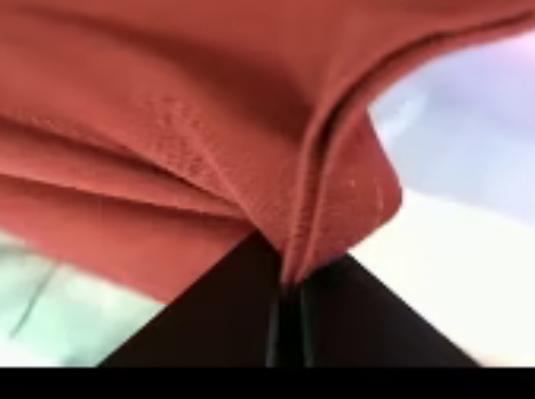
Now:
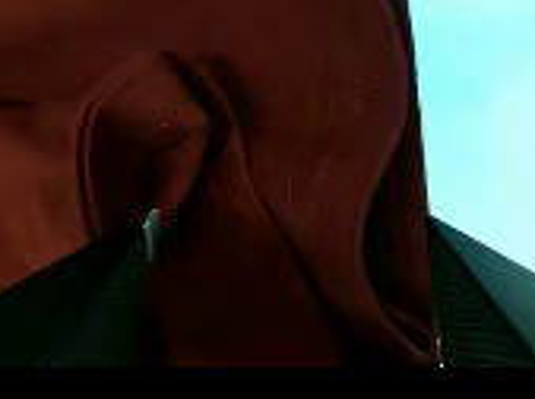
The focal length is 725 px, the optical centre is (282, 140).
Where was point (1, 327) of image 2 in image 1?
on the gripper
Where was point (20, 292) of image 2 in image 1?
on the gripper
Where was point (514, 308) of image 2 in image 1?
on the gripper
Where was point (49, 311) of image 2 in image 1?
on the gripper
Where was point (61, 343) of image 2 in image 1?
on the gripper
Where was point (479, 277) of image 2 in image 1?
on the gripper
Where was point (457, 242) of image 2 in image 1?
on the gripper
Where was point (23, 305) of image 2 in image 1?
on the gripper
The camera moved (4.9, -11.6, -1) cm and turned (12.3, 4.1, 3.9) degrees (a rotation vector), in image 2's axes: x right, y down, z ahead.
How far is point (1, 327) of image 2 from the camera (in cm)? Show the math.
In image 1: it moves with the camera, so can't triangulate
Depth by eye ≈ 11.1 cm
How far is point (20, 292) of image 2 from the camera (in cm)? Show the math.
In image 1: it moves with the camera, so can't triangulate
Depth by eye ≈ 12.4 cm
